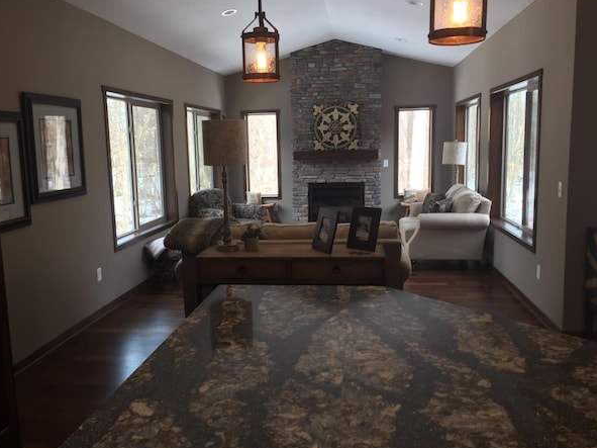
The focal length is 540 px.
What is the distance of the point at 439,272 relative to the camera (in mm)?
6365

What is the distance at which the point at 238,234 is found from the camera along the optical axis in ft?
12.6

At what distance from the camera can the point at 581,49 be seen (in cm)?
372

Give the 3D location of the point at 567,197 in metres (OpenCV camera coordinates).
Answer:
(1.95, -0.19, 3.91)

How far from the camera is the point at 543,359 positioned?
1.45 m

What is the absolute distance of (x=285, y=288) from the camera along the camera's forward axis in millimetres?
2226

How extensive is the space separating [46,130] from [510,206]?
191 inches

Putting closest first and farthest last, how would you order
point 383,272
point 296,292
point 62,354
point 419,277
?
1. point 296,292
2. point 383,272
3. point 62,354
4. point 419,277

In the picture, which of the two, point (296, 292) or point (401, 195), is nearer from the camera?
point (296, 292)

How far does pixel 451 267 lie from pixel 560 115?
9.49 ft

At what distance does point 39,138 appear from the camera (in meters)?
3.86

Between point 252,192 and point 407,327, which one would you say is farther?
point 252,192

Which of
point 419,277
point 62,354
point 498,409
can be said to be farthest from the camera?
point 419,277

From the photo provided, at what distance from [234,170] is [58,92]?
5.22m

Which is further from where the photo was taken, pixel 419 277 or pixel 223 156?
pixel 419 277

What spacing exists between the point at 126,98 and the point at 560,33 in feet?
13.3

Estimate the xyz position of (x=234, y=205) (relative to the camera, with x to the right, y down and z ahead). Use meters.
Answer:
(-0.95, -0.27, 8.00)

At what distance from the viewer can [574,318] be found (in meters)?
4.01

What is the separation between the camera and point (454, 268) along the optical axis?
656cm

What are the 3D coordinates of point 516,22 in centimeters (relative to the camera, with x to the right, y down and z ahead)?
(209, -193, 516)

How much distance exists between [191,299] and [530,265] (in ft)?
10.2

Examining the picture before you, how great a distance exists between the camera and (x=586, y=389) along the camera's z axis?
1282mm

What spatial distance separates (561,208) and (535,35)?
5.19 ft
